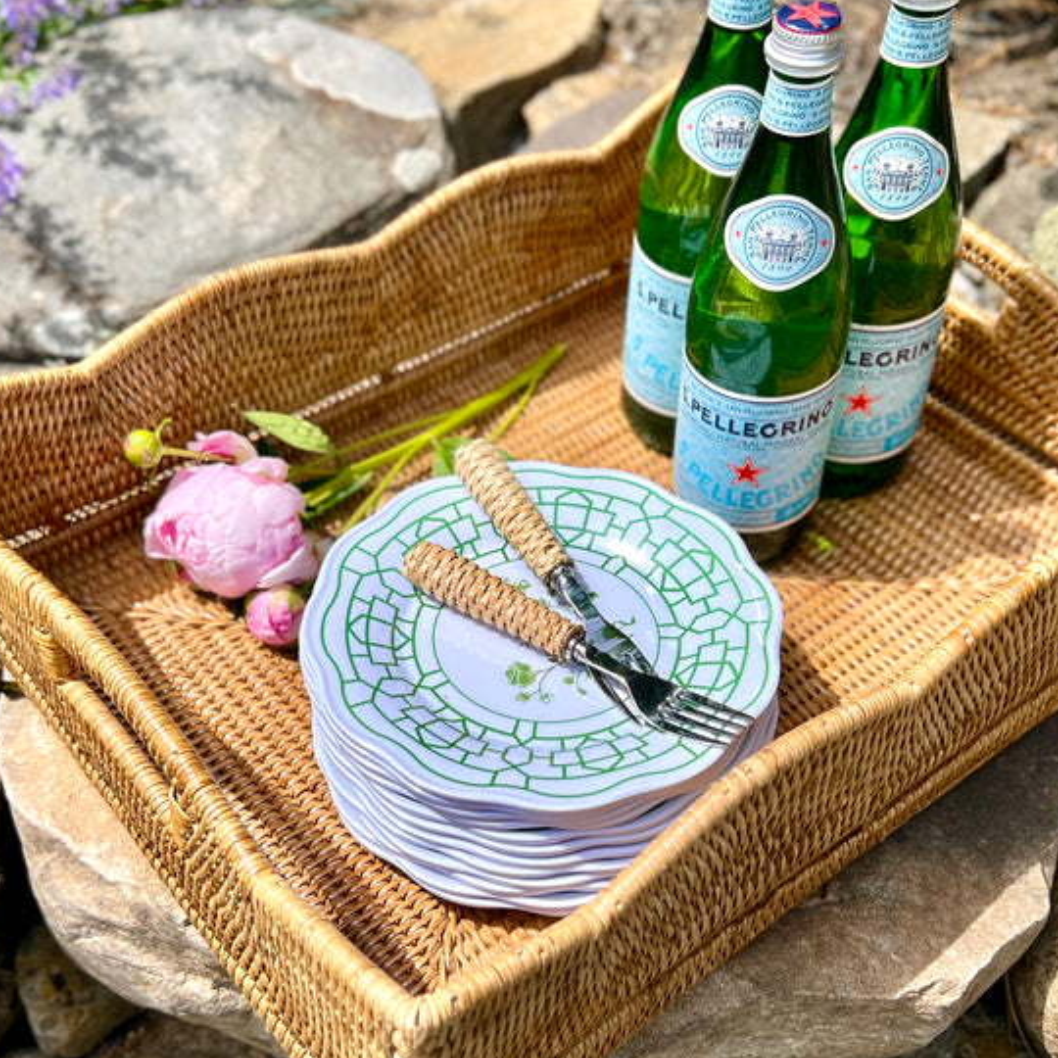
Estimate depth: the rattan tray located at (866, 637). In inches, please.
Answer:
The rattan tray located at (866, 637) sits about 41.2in away.
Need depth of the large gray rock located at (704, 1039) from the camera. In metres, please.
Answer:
It's about 0.975m away.
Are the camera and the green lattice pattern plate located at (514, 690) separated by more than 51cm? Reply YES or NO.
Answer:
YES
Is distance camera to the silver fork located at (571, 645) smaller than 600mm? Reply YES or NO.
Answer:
NO
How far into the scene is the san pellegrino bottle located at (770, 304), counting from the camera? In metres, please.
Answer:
0.995m from the camera.
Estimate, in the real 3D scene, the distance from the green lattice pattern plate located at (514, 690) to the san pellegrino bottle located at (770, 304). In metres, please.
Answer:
I get 0.217m.
